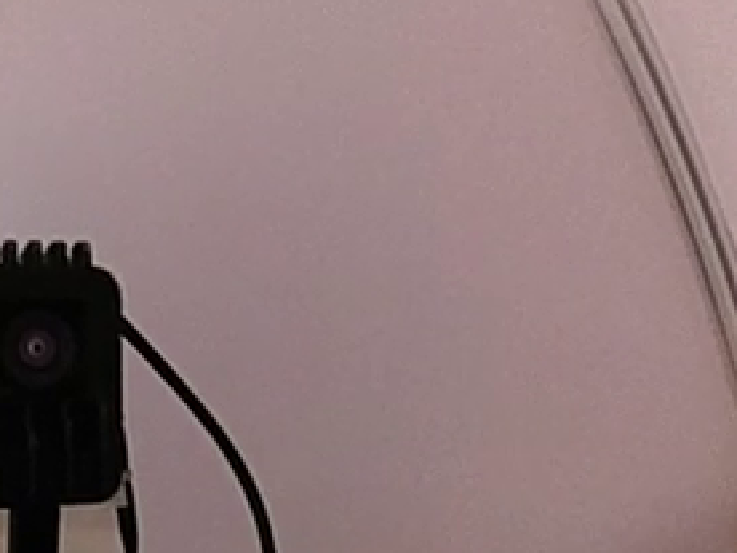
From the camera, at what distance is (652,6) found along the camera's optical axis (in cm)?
74.4

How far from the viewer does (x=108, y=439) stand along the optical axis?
6.99 inches

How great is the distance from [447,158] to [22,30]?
330 millimetres

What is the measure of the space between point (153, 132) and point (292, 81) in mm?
110

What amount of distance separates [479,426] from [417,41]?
302 mm

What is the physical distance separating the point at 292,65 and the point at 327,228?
124 millimetres

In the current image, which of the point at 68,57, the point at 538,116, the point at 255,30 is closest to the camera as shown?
the point at 68,57

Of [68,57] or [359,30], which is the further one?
[359,30]

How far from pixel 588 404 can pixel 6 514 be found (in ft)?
2.083

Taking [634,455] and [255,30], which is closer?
[255,30]

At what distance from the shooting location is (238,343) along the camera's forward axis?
657 mm

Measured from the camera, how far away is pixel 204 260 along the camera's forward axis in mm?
650

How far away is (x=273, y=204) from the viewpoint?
667 millimetres

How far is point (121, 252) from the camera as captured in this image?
63.1cm

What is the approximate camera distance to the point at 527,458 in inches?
28.89

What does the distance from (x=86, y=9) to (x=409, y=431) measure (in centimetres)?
39.4

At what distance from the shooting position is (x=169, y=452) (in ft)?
2.088

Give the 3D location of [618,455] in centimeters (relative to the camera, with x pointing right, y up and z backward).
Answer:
(21.7, -14.6, -76.5)

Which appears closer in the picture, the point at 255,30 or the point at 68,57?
the point at 68,57

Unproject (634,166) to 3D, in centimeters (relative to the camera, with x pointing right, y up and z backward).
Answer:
(23.0, 9.6, -77.4)

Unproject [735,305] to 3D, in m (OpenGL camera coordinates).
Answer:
(0.331, -0.018, -0.788)

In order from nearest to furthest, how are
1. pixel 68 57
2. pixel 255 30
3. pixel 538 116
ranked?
pixel 68 57
pixel 255 30
pixel 538 116

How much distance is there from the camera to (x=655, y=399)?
2.553ft
